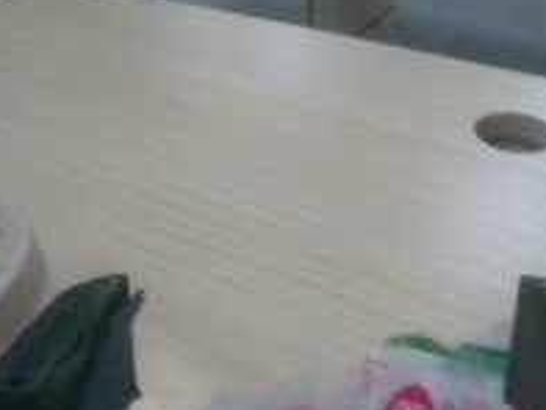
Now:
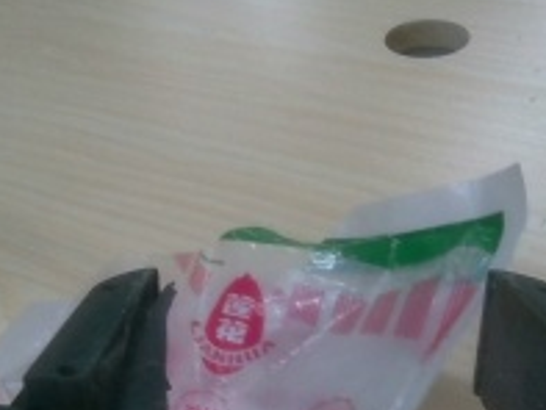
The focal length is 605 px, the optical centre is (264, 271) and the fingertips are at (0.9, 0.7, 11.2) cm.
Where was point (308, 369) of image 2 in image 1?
out of view
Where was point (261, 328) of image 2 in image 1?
out of view
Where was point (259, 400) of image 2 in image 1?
out of view
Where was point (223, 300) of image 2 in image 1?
[392, 404]
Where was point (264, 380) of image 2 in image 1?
out of view
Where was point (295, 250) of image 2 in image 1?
[463, 365]
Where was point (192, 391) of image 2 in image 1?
out of view
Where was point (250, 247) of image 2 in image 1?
[417, 356]
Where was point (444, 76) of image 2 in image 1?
[537, 174]
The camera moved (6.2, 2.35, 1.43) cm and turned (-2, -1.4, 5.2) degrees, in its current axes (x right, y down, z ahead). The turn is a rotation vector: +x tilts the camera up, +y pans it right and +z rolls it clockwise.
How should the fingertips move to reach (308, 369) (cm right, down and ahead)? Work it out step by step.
Same point in image 1: out of view, so can't triangulate
Depth: about 15.1 cm
Right of the camera = (x - centre x) * depth / focal length = (308 - 264) * 15.1 / 605 = 1.1 cm
Down from the camera = (y - centre y) * depth / focal length = (369 - 271) * 15.1 / 605 = 2.4 cm
From the fingertips = (right, down, depth) - fingertips = (1.1, 2.4, 15.1) - (0.9, 0.7, 11.2) = (0.2, 1.7, 3.9) cm
Between the fingers? no
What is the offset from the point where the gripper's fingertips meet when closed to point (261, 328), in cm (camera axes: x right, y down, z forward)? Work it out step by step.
Same point in image 1: out of view, so can't triangulate
Depth: about 16.5 cm
Right of the camera = (x - centre x) * depth / focal length = (261 - 264) * 16.5 / 605 = -0.1 cm
Down from the camera = (y - centre y) * depth / focal length = (328 - 271) * 16.5 / 605 = 1.6 cm
From the fingertips = (right, down, depth) - fingertips = (-0.1, 1.6, 16.5) - (0.9, 0.7, 11.2) = (-1.0, 0.9, 5.3) cm
Between the fingers? no
